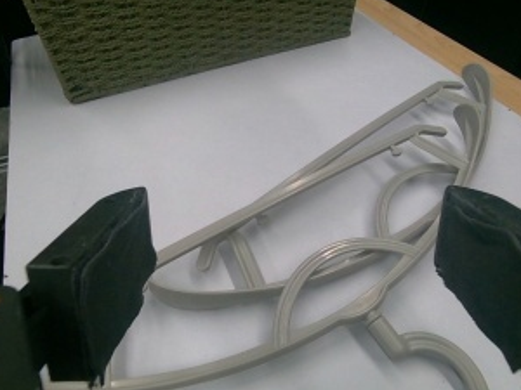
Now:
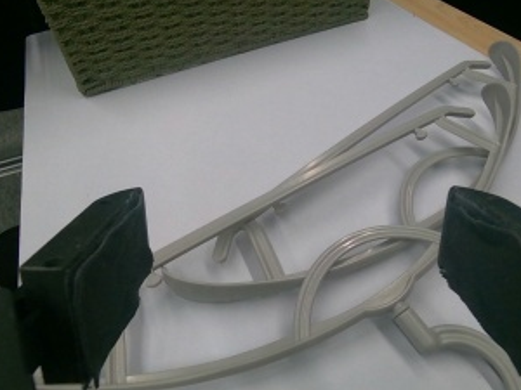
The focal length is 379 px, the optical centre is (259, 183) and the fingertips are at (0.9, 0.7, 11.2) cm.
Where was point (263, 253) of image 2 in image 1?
[245, 263]
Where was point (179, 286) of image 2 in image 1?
[164, 294]
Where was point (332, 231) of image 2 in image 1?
[312, 242]
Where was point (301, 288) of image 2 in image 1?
[280, 296]
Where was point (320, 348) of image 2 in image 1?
[298, 354]
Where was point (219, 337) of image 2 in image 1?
[201, 343]
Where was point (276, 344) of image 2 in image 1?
[257, 349]
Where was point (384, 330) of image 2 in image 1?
[358, 336]
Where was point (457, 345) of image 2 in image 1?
[424, 351]
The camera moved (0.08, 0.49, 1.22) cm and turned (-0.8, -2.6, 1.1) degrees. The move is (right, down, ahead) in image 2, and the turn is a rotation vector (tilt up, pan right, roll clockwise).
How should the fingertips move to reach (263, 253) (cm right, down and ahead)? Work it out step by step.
Match in image 1: (245, 263)
Lens distortion: small
With the camera's turn undone = (245, 263) rotated by (0.8, 2.6, -1.1) degrees = (264, 258)
Shift in y = 258 − 253 = 5 px, too small to triangulate
Depth ≈ 25.3 cm
Right of the camera = (x − centre x) × depth / focal length = (263 − 259) × 25.3 / 379 = 0.3 cm
Down from the camera = (y − centre y) × depth / focal length = (253 − 183) × 25.3 / 379 = 4.7 cm
Offset = (right, down, depth) − fingertips = (0.3, 4.7, 25.3) − (0.9, 0.7, 11.2) = (-0.6, 4.0, 14.1) cm
Between the fingers? no
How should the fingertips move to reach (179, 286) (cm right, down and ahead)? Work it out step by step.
Match in image 1: (164, 294)
Lens distortion: small
With the camera's turn undone = (164, 294) rotated by (0.8, 2.6, -1.1) degrees = (184, 289)
Shift in x = 184 − 179 = 5 px, too small to triangulate
Depth ≈ 23.5 cm
Right of the camera = (x − centre x) × depth / focal length = (179 − 259) × 23.5 / 379 = -5.0 cm
Down from the camera = (y − centre y) × depth / focal length = (286 − 183) × 23.5 / 379 = 6.4 cm
Offset = (right, down, depth) − fingertips = (-5.0, 6.4, 23.5) − (0.9, 0.7, 11.2) = (-5.9, 5.7, 12.3) cm
Between the fingers? no
